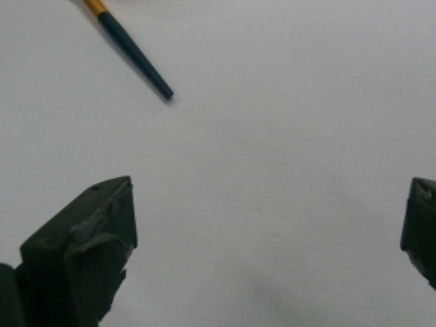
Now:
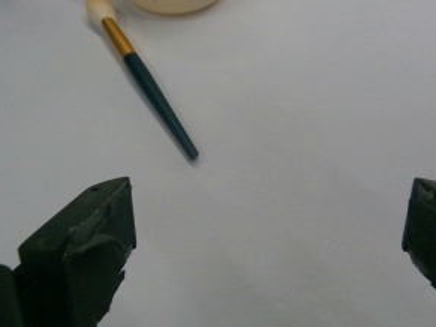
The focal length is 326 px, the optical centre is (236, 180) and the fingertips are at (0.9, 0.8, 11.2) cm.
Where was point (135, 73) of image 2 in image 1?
[109, 29]
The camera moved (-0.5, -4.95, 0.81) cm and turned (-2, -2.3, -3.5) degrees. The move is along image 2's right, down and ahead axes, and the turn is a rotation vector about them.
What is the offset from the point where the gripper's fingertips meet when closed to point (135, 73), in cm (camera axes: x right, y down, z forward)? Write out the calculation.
In image 1: (109, 29)
Lens distortion: small
With the camera's turn undone = (109, 29) rotated by (2, 2.3, 3.5) degrees = (132, 10)
Disparity in y = 10 − 73 = -63 px
Pixels from centre = 10 − 180 = -170 px
Depth = (focal length × move down − pixels from centre × move ahead) ÷ disparity = (326 × (-4.95) − (-170) × 0.81) ÷ (-63) = (-1613.7 − (-137.7)) ÷ (-63) = -1476 ÷ (-63) = 23.4 cm
Right of the camera = (x − centre x) × depth ÷ focal length = (135 − 236) × 23.4 ÷ 326 = -7.2 cm
Down from the camera = (y − centre y) × depth ÷ focal length = (73 − 180) × 23.4 ÷ 326 = -7.7 cm
From the fingertips = (right, down, depth) − fingertips = (-7.2, -7.7, 23.4) − (0.9, 0.8, 11.2) = (-8.1, -8.5, 12.2) cm
Between the fingers? no
